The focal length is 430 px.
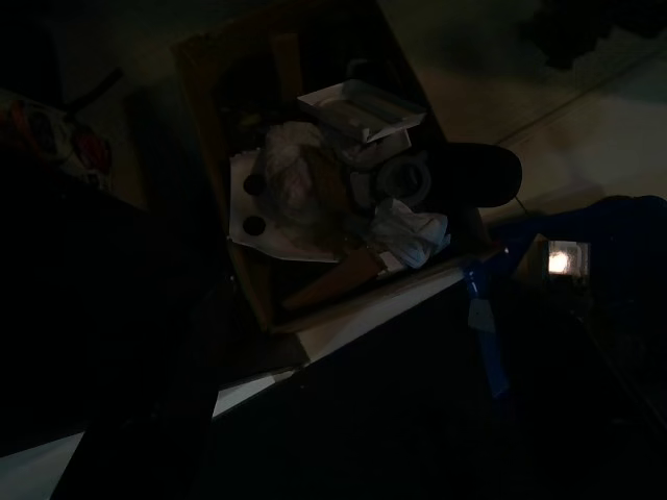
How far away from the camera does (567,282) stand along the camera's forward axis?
1.800 ft

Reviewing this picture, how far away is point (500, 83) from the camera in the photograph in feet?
2.183

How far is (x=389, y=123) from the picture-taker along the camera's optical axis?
0.515 metres

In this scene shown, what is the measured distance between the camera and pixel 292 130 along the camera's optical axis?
0.526 m

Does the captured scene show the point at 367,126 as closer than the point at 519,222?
Yes

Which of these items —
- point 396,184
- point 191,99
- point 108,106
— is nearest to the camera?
point 396,184

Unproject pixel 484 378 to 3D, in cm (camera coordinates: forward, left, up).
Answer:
(59.1, -21.5, -17.9)

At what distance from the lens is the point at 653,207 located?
0.528 metres

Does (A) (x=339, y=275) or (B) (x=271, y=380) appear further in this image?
(B) (x=271, y=380)

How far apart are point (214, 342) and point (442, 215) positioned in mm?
424

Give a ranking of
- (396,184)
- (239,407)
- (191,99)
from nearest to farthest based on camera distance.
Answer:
(396,184) < (191,99) < (239,407)

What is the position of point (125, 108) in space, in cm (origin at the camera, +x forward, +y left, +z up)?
(76.0, 37.2, 25.9)

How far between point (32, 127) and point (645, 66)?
36.18 inches

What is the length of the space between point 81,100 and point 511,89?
758mm

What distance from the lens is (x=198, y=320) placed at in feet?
0.282

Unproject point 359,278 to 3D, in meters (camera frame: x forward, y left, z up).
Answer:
(0.490, -0.032, -0.032)

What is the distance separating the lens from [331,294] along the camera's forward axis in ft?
1.645

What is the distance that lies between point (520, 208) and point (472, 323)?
189 mm

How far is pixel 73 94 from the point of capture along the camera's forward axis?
30.94 inches

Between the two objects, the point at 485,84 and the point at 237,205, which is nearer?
the point at 237,205

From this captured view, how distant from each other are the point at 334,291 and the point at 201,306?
41.1 centimetres

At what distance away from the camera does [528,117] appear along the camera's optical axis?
0.648m

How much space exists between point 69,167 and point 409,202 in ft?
1.700
